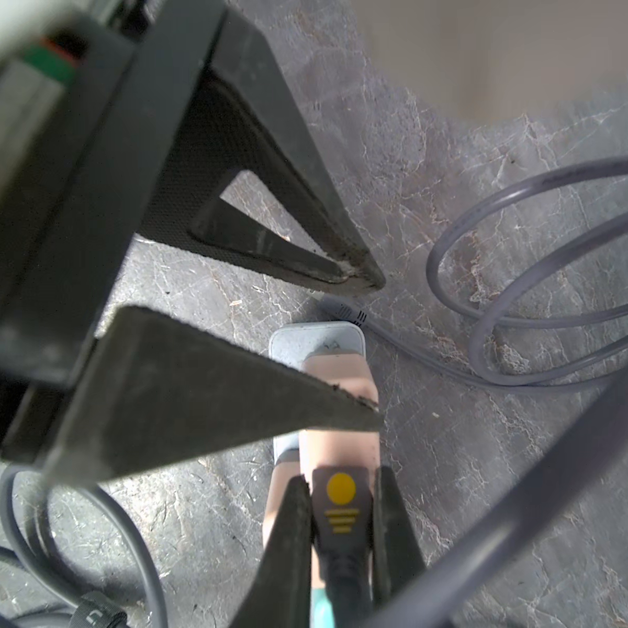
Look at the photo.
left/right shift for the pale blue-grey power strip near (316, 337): 0.8 cm to the left
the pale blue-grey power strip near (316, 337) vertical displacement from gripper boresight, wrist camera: 0.5 cm up
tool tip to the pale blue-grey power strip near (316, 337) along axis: 7.2 cm
